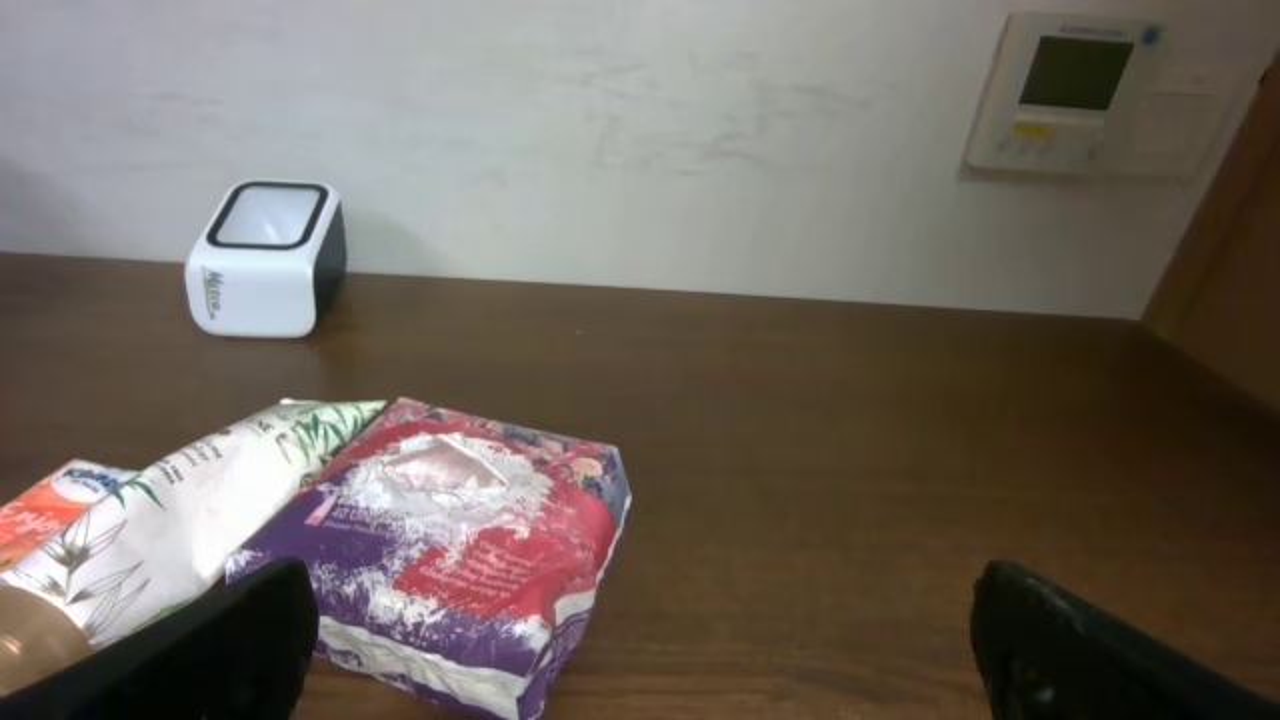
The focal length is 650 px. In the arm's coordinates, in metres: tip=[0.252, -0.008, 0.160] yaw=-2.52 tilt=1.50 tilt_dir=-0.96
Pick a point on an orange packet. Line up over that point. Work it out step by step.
Orange packet: at (83, 481)
Spot straight below the gripper: below the image
Error right in the image ≈ -0.257 m
Error up in the image ≈ 0.175 m
Image right, in the arm's axes = (cos(yaw), sin(yaw)) = (cos(-2.52), sin(-2.52)) = (-0.813, -0.582)
Image up, in the arm's axes = (-sin(yaw), cos(yaw)) = (0.582, -0.813)
Move = error right × image right + error up × image up = -0.257 × (-0.813, -0.582) + 0.175 × (0.582, -0.813) = (0.311, 0.007) m
Goal = tip + move = (0.252, -0.008) + (0.311, 0.007) = (0.563, -0.001) m
Length of the move = √(0.311² + 0.007²) = 0.311 m
Lined up already (within 0.02 m)? 0.311 ≥ 0.02, so no
